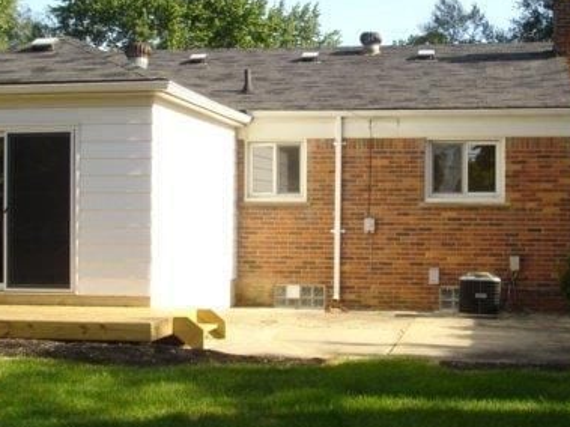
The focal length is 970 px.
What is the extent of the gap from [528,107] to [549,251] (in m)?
2.18

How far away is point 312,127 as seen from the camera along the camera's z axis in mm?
15262

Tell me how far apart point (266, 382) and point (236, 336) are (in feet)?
12.6

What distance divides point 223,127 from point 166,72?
13.1ft

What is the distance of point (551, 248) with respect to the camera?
1441 centimetres

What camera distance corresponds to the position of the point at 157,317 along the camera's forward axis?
10.3 m

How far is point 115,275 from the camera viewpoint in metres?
11.6

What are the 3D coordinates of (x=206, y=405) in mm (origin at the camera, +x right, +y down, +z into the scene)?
(-550, 1351, 6889)

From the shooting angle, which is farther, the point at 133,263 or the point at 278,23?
the point at 278,23

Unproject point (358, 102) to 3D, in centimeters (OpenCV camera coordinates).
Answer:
(115, -173, 1520)

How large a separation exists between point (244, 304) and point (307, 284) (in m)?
1.06

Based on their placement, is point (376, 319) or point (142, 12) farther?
point (142, 12)

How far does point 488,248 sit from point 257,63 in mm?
6379

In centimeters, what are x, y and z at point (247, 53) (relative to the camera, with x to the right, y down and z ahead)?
(-76, -325, 1974)

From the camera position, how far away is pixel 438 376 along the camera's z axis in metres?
7.96

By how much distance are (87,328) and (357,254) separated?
5957 mm

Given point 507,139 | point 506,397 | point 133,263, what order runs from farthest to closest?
1. point 507,139
2. point 133,263
3. point 506,397

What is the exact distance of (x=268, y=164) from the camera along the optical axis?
617 inches

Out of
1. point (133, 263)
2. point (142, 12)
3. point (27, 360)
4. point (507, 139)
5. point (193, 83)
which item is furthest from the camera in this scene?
point (142, 12)

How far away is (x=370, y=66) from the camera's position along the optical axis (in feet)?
57.4

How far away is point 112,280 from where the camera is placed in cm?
1161

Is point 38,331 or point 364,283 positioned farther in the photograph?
point 364,283

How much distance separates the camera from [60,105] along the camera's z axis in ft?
38.7
